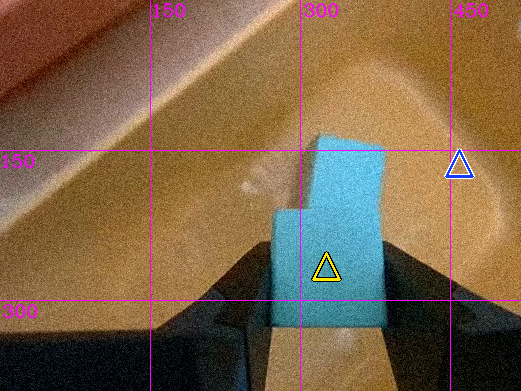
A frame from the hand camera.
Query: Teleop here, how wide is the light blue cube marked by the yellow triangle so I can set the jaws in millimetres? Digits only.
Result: 29
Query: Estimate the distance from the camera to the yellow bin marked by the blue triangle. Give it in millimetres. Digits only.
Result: 173
